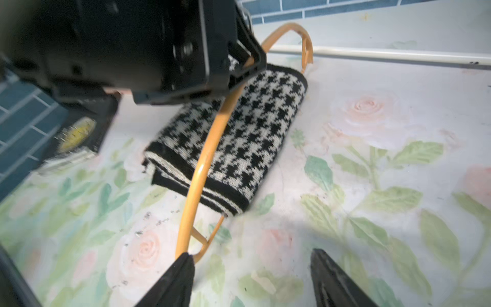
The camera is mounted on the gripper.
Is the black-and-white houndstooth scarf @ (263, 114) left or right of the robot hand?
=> right
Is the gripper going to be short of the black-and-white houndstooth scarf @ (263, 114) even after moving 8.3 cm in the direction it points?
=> Yes.
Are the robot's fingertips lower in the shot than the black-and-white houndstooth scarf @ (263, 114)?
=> Yes.
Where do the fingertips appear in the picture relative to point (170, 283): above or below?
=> Above.
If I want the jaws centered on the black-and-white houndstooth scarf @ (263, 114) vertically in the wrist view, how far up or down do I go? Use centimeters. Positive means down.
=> -3.0
